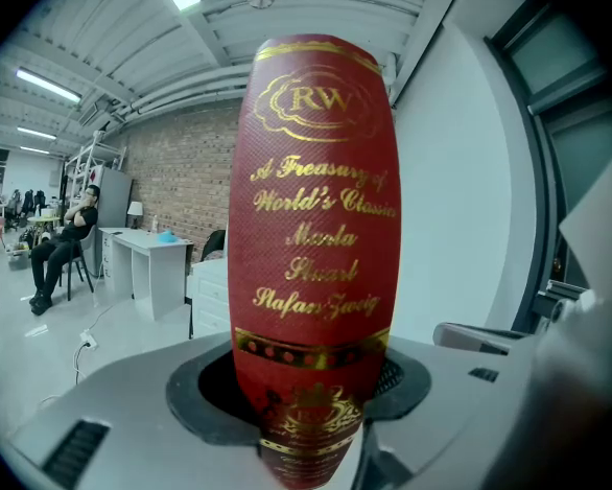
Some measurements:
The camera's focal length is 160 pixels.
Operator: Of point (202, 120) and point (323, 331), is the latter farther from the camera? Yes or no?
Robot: No.
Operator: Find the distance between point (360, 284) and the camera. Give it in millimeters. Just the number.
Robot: 56
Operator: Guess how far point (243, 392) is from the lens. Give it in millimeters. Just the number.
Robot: 63
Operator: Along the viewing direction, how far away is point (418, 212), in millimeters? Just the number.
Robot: 853
